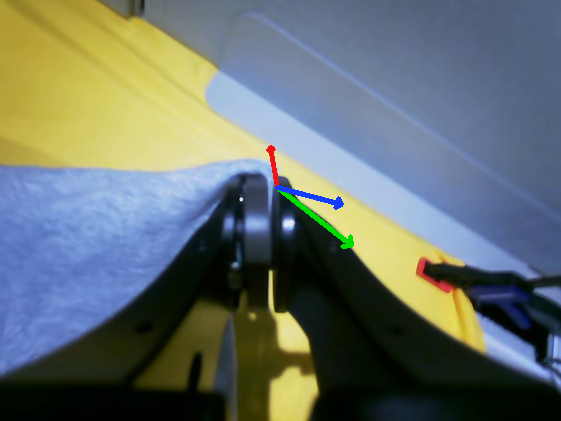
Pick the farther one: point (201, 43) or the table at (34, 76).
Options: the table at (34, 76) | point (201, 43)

point (201, 43)

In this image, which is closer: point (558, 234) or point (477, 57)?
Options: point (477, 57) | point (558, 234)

point (477, 57)

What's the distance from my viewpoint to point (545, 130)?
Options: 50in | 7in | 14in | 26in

14in

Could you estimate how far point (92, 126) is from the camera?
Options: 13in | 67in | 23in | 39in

13in

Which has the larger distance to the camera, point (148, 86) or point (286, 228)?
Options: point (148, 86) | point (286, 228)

point (148, 86)

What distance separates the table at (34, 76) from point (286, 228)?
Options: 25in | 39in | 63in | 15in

15in

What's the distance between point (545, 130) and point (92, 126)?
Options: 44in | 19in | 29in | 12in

19in

